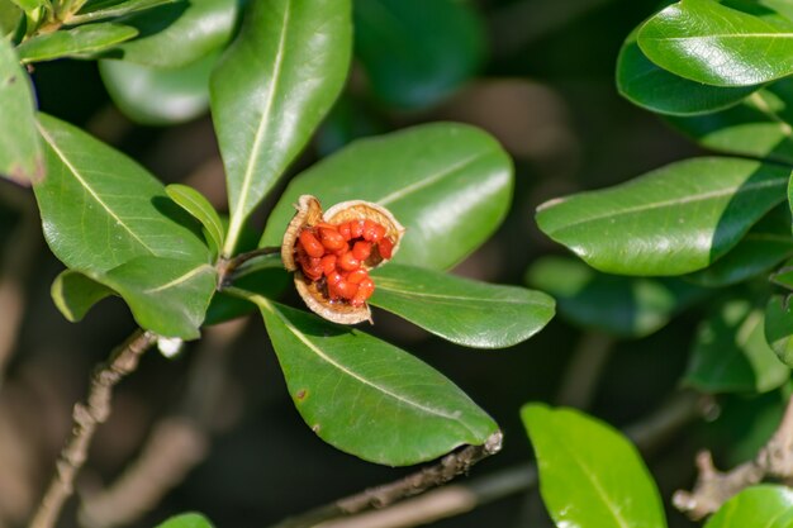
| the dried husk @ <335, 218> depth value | 13 in |
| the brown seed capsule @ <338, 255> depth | 13 in |
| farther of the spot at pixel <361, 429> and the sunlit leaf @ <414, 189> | The sunlit leaf @ <414, 189> |
